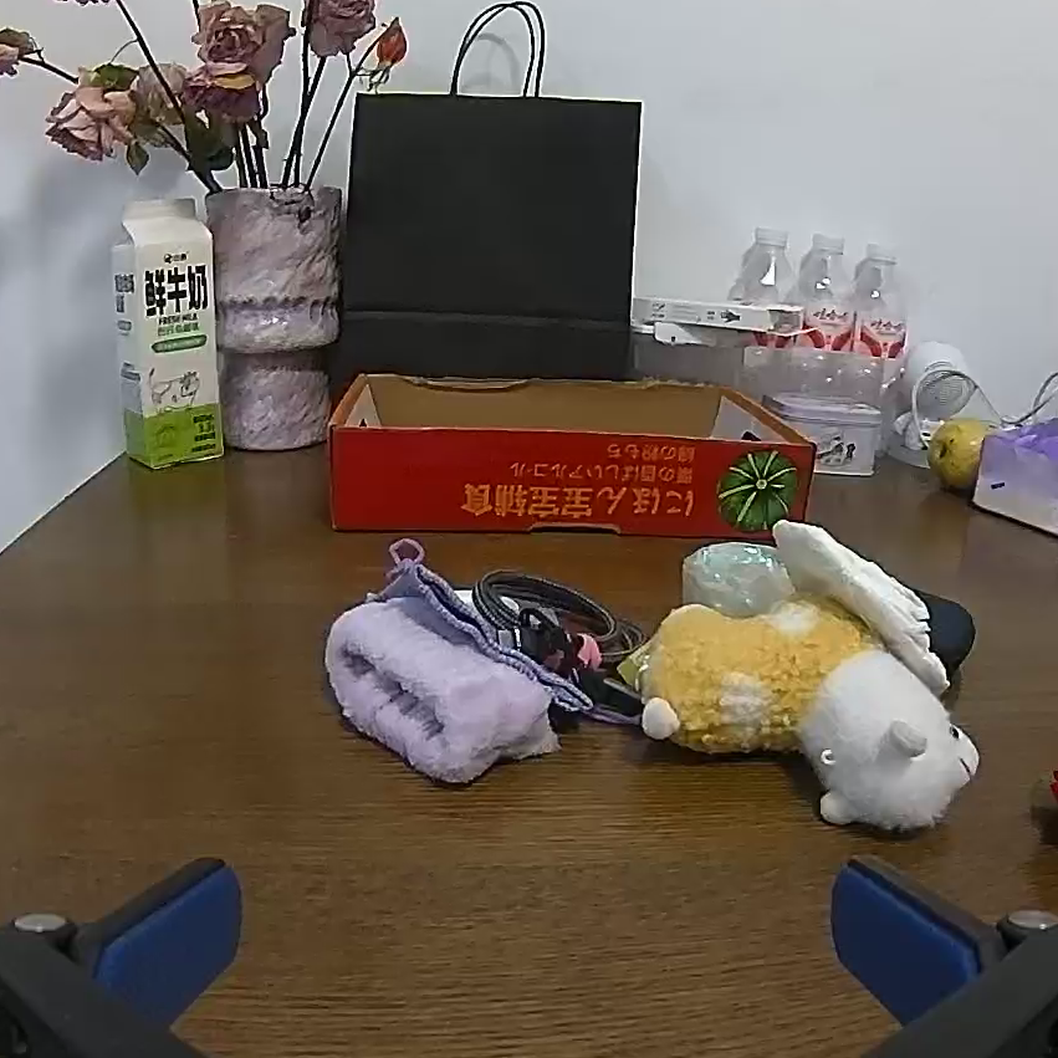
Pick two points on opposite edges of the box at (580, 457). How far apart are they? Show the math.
Physical size ≈ 32.3 cm
Endpoints: (329, 451), (814, 463)
Size in the image = sqrt((814 - 329)^2 + (463 - 451)^2) = 485 px
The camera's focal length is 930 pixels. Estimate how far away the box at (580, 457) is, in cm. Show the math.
Depth = focal length * physical size / size in the image = 930 * 32.3 / 485 = 61.9 cm
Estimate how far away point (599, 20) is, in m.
0.760
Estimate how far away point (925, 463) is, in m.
0.892
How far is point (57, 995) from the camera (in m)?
0.075
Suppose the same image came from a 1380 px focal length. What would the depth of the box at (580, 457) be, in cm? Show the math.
Depth = focal length * physical size / size in the image = 1380 * 32.3 / 485 = 91.9 cm
